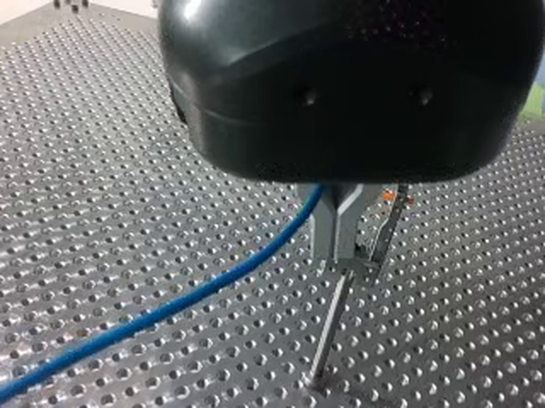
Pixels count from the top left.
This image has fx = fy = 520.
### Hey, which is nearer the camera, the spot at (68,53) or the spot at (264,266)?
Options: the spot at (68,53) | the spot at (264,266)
the spot at (264,266)

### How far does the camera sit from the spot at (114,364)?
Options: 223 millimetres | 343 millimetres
343 millimetres

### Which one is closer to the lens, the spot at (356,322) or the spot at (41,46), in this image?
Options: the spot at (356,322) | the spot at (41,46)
the spot at (356,322)

